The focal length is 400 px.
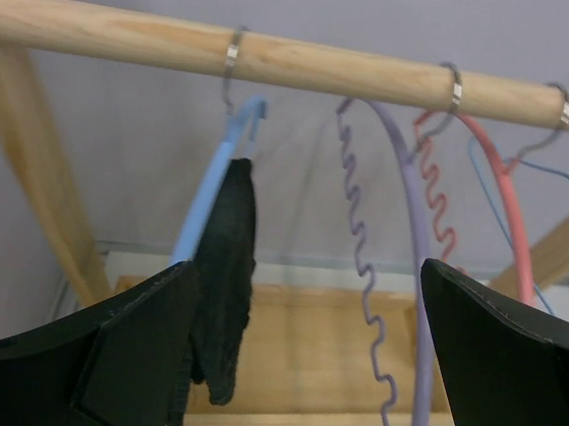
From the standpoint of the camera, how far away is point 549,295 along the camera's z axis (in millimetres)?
892

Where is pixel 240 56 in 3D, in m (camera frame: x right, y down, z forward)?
(-0.025, -0.092, 0.235)

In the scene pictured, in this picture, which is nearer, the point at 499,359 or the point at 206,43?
the point at 499,359

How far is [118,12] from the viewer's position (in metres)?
0.226

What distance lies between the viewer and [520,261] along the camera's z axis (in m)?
0.291

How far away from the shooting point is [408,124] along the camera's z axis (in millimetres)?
608

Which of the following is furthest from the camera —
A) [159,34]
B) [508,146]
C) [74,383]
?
[508,146]

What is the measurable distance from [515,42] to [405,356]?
0.545 meters

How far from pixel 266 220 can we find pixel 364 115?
0.279 meters

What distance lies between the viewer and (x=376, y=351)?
72.3cm

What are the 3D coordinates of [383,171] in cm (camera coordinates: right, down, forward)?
(17.0, -7.2, 67.7)

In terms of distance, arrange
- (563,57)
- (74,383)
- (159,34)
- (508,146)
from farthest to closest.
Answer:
(508,146) → (563,57) → (159,34) → (74,383)

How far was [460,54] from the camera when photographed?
1.683 feet

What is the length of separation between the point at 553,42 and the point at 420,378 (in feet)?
1.622

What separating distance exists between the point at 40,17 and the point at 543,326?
0.880ft

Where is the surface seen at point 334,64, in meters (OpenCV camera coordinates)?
(0.031, -0.091, 0.242)

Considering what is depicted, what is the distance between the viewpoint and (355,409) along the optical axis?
0.650 meters

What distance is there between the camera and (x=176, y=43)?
0.232 m

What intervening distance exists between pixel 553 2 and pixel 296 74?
1.395ft

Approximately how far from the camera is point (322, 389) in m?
0.662

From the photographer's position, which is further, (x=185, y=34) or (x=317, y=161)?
(x=317, y=161)

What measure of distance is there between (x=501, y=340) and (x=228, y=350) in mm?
331

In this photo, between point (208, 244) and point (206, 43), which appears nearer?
point (206, 43)
